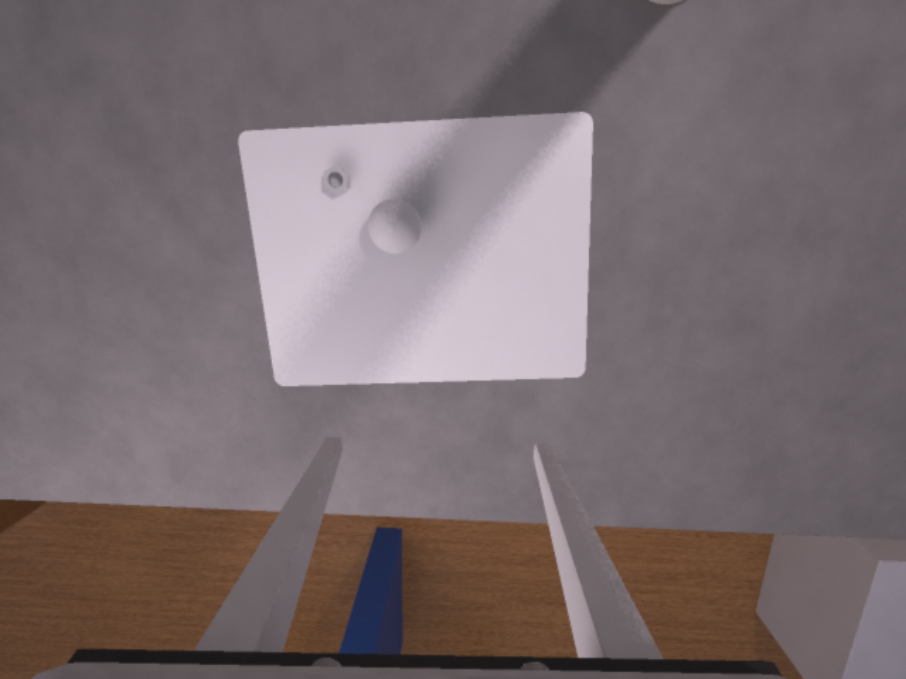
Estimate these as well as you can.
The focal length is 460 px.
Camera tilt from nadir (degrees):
15
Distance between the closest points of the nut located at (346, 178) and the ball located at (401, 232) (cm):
4.0
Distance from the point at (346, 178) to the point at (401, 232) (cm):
9.3
